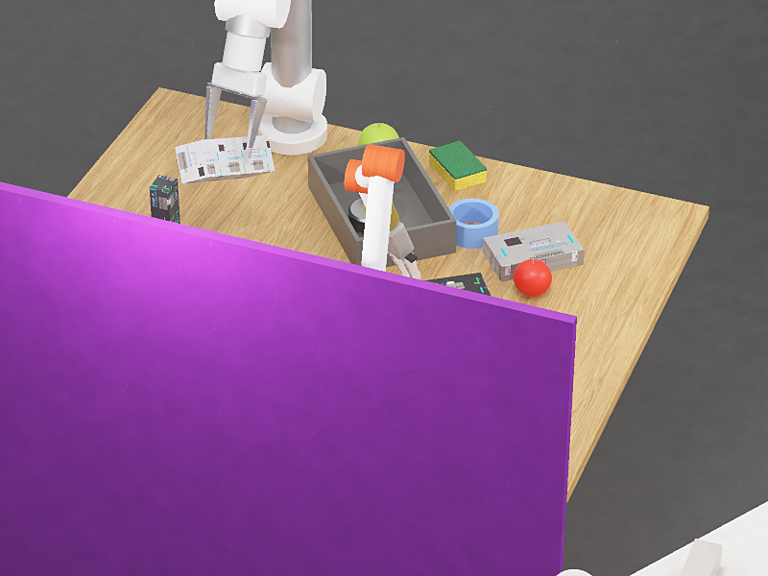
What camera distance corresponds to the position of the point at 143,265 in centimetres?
441.4

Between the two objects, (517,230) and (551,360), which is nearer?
(551,360)

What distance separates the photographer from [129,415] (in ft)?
15.22

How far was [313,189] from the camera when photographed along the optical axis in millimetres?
5114

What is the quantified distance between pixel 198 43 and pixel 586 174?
117.9 centimetres

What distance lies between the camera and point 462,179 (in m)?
5.13

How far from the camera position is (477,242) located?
16.331 ft

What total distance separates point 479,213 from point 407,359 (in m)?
0.78

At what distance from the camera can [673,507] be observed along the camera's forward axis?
5.53 meters

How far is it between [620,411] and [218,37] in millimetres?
1844

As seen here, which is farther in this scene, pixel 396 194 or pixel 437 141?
pixel 437 141

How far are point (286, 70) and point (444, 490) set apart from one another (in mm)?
1081

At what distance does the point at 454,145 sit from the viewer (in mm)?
5205

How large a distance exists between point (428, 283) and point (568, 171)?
2.35m

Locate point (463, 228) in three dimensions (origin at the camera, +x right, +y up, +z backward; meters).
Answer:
(0.151, 0.114, -4.962)

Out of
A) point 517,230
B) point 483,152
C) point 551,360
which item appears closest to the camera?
point 551,360

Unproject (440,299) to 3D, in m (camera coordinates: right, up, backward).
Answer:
(0.091, -0.018, -4.214)

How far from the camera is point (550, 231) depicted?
16.298 feet

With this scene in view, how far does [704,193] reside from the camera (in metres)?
6.45

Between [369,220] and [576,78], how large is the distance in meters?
2.60

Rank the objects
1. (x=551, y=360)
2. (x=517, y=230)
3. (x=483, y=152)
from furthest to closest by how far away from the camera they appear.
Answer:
(x=483, y=152) → (x=517, y=230) → (x=551, y=360)

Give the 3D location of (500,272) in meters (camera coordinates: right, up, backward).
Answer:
(0.219, 0.030, -4.891)
